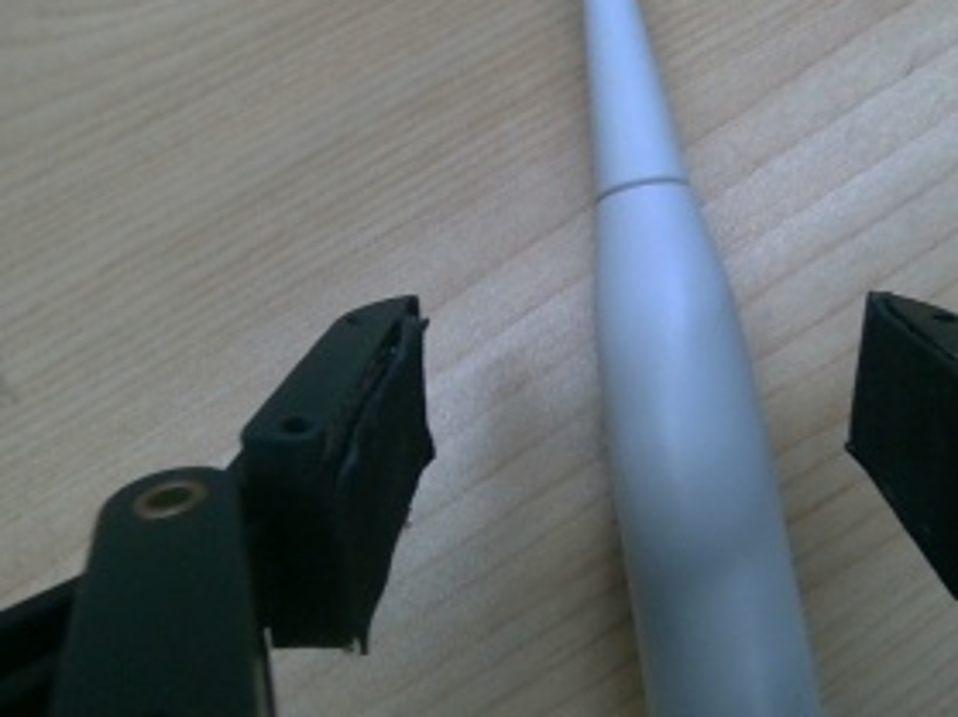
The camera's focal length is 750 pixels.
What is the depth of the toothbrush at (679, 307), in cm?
11.7
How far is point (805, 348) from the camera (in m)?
0.130
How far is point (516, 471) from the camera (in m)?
0.132
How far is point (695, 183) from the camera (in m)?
0.137
